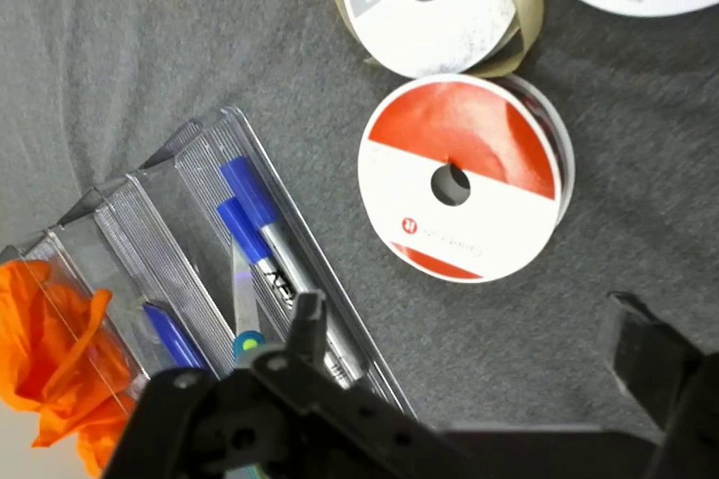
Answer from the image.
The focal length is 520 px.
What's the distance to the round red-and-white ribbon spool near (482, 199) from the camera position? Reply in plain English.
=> The camera is separated from the round red-and-white ribbon spool near (482, 199) by 9.2 in.
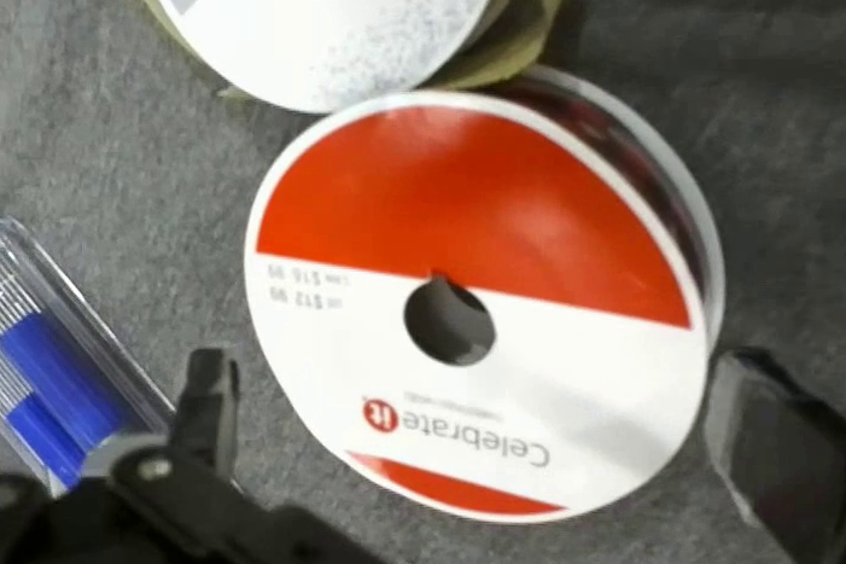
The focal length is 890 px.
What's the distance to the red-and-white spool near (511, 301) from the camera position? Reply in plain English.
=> The camera is separated from the red-and-white spool near (511, 301) by 6.8 in.
